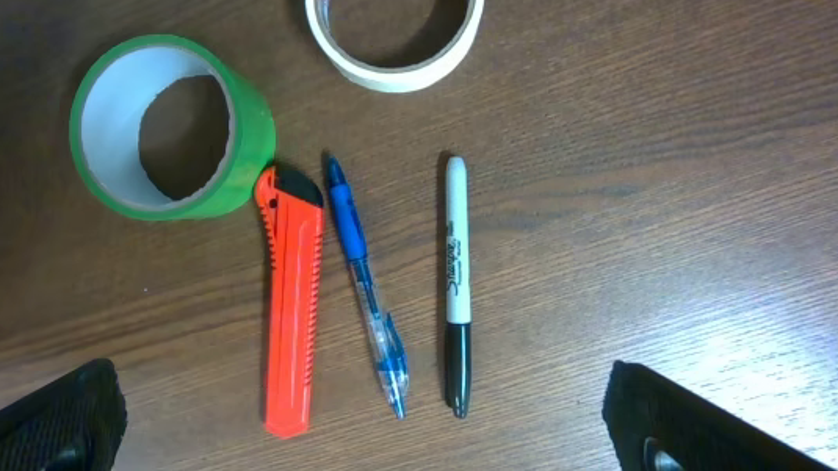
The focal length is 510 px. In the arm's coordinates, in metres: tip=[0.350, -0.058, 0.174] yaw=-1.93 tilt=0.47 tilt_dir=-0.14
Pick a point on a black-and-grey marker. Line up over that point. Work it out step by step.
Black-and-grey marker: pixel (458, 255)
Going straight down, the gripper lands at: (407, 273)
Error right in the image ≈ 0.027 m
Error up in the image ≈ 0.011 m
Image right, in the arm's axes = (cos(yaw), sin(yaw)) = (cos(-1.93), sin(-1.93)) = (-0.352, -0.936)
Image up, in the arm's axes = (-sin(yaw), cos(yaw)) = (0.936, -0.352)
Move = error right × image right + error up × image up = 0.027 × (-0.352, -0.936) + 0.011 × (0.936, -0.352) = (0.001, -0.029) m
Target = tip + move = (0.350, -0.058) + (0.001, -0.029) = (0.351, -0.087) m
Length of the move = √(0.001² + (-0.029)²) = 0.029 m
Already lined up (within 0.02 m)? 0.029 ≥ 0.02, so no
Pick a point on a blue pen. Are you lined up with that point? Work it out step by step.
Blue pen: pixel (384, 341)
Going straight down, the gripper lands at: (407, 273)
Error right in the image ≈ -0.012 m
Error up in the image ≈ -0.036 m
Image right, in the arm's axes = (cos(yaw), sin(yaw)) = (cos(-1.93), sin(-1.93)) = (-0.352, -0.936)
Image up, in the arm's axes = (-sin(yaw), cos(yaw)) = (0.936, -0.352)
Move = error right × image right + error up × image up = -0.012 × (-0.352, -0.936) + (-0.036) × (0.936, -0.352) = (-0.029, 0.024) m
Target = tip + move = (0.350, -0.058) + (-0.029, 0.024) = (0.321, -0.034) m
Length of the move = √((-0.029)² + 0.024²) = 0.038 m
Lined up (within 0.02 m)? 0.038 ≥ 0.02, so no
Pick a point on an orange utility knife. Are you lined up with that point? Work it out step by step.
Orange utility knife: pixel (287, 193)
Going straight down, the gripper lands at: (407, 273)
Error right in the image ≈ -0.063 m
Error up in the image ≈ 0.044 m
Image right, in the arm's axes = (cos(yaw), sin(yaw)) = (cos(-1.93), sin(-1.93)) = (-0.352, -0.936)
Image up, in the arm's axes = (-sin(yaw), cos(yaw)) = (0.936, -0.352)
Move = error right × image right + error up × image up = -0.063 × (-0.352, -0.936) + 0.044 × (0.936, -0.352) = (0.063, 0.043) m
Target = tip + move = (0.350, -0.058) + (0.063, 0.043) = (0.413, -0.015) m
Length of the move = √(0.063² + 0.043²) = 0.076 m
Lined up (within 0.02 m)? 0.076 ≥ 0.02, so no
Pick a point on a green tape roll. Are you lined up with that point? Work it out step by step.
Green tape roll: pixel (155, 60)
Going straight down, the gripper lands at: (407, 273)
Error right in the image ≈ -0.127 m
Error up in the image ≈ 0.111 m
Image right, in the arm's axes = (cos(yaw), sin(yaw)) = (cos(-1.93), sin(-1.93)) = (-0.352, -0.936)
Image up, in the arm's axes = (-sin(yaw), cos(yaw)) = (0.936, -0.352)
Move = error right × image right + error up × image up = -0.127 × (-0.352, -0.936) + 0.111 × (0.936, -0.352) = (0.149, 0.080) m
Target = tip + move = (0.350, -0.058) + (0.149, 0.080) = (0.499, 0.022) m
Length of the move = √(0.149² + 0.080²) = 0.169 m
Lined up (within 0.02 m)? 0.169 ≥ 0.02, so no
